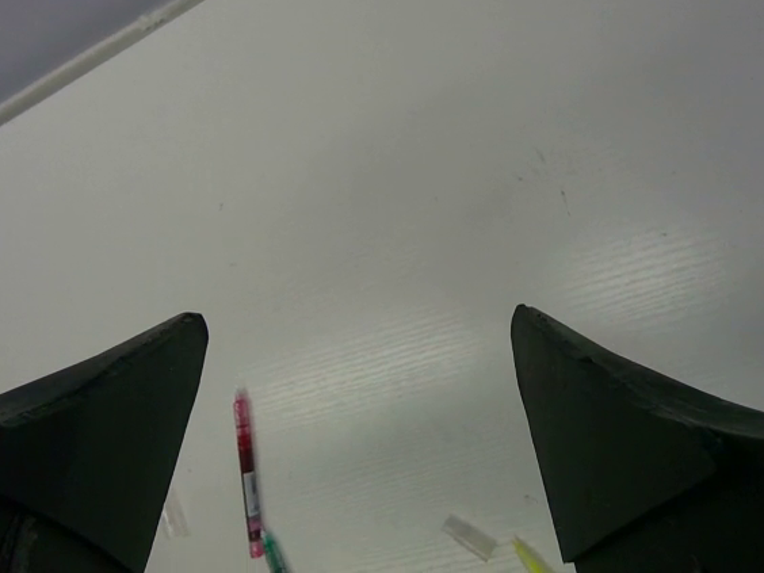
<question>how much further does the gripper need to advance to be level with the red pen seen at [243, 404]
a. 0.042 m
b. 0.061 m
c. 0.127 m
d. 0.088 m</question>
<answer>d</answer>
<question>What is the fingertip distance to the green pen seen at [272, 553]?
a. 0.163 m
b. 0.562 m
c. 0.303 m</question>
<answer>c</answer>
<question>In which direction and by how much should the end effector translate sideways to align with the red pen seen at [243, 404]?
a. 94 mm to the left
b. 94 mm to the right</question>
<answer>a</answer>
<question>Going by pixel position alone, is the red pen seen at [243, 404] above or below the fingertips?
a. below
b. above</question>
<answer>a</answer>
